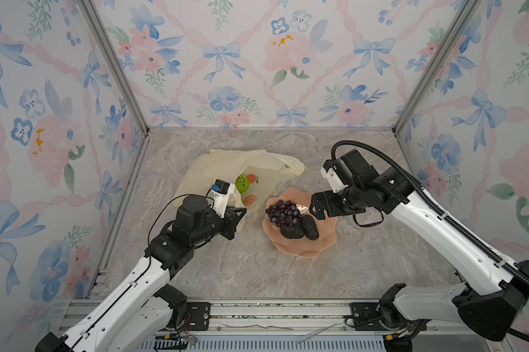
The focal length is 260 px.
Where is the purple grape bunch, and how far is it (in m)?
(286, 213), 0.897 m
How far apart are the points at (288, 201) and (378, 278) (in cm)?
36.7
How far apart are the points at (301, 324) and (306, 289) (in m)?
0.093
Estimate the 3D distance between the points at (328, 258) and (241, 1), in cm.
88.8
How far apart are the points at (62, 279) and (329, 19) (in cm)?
115.4
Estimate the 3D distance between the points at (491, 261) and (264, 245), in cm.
60.3
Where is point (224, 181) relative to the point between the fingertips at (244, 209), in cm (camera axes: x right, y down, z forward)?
-4.9, -8.9, -7.8
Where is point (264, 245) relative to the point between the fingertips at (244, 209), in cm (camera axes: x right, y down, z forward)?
6.2, 14.6, 12.7
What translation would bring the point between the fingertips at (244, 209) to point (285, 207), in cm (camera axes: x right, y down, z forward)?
13.5, 2.3, 15.2
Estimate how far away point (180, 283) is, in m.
0.815
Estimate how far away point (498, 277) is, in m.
0.400
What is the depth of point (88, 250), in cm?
86.3
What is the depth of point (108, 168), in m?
0.981
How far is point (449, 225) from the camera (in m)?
0.447
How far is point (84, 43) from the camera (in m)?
0.859
